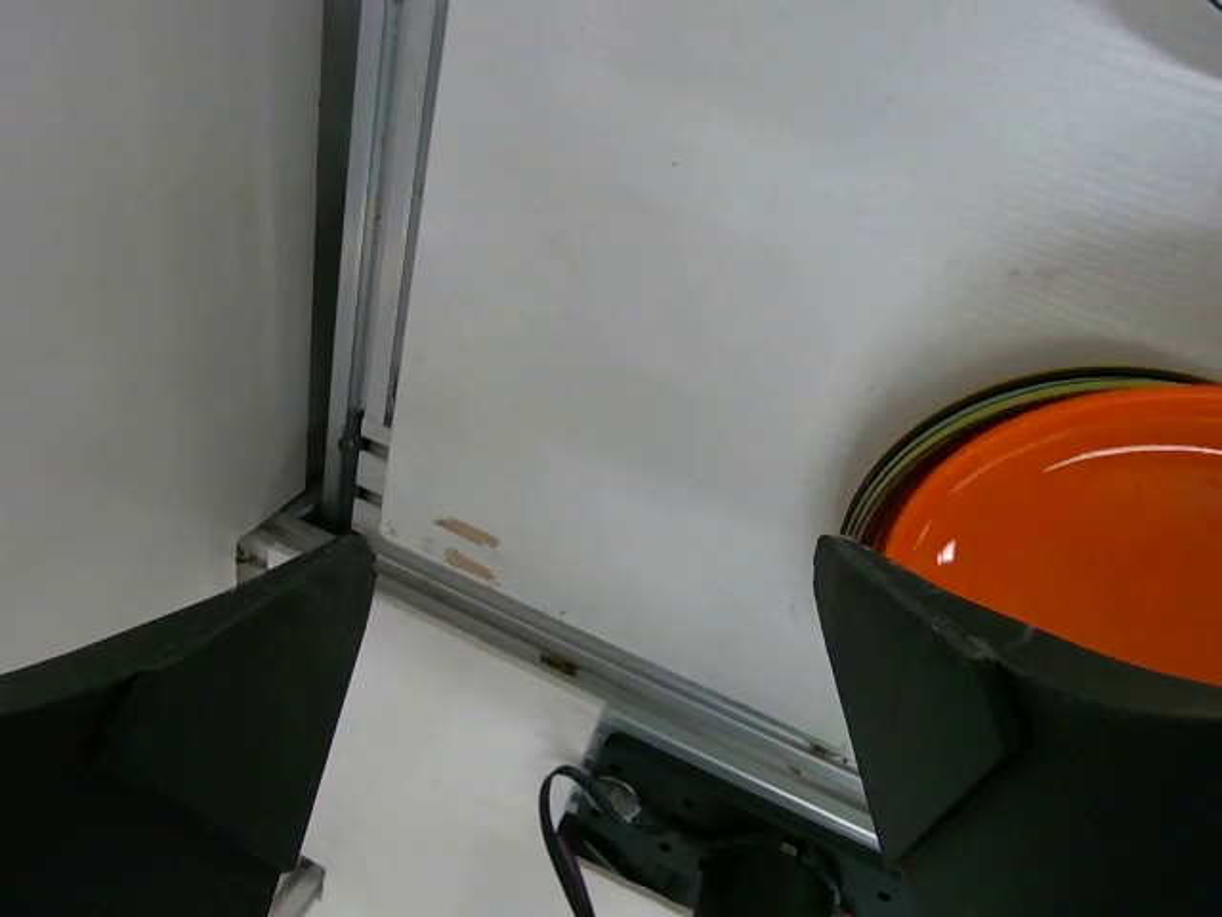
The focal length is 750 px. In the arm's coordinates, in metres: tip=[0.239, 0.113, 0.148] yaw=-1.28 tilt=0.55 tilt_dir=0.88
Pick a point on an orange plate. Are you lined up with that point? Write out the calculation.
Orange plate: pixel (1072, 520)
Spot straight below the gripper: (723, 361)
Gap right in the image ≈ 0.116 m
Gap up in the image ≈ -0.038 m
Image right, in the arm's axes = (cos(yaw), sin(yaw)) = (cos(-1.28), sin(-1.28)) = (0.287, -0.958)
Image up, in the arm's axes = (-sin(yaw), cos(yaw)) = (0.958, 0.287)
Move = gap right · image right + gap up · image up = 0.116 · (0.287, -0.958) + (-0.038) · (0.958, 0.287) = (-0.003, -0.122) m
Target = tip + move = (0.239, 0.113) + (-0.003, -0.122) = (0.236, -0.009) m
Distance to move = √((-0.003)² + (-0.122)²) = 0.122 m
Lined up (within 0.02 m)? 0.122 ≥ 0.02, so no
